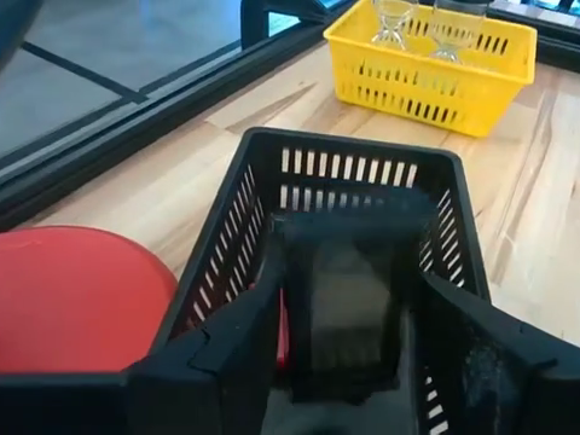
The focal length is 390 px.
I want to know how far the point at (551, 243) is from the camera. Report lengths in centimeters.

Roughly 22.7 centimeters.

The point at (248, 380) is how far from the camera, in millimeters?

Maybe 71 millimeters.

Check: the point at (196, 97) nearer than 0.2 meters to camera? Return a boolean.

False

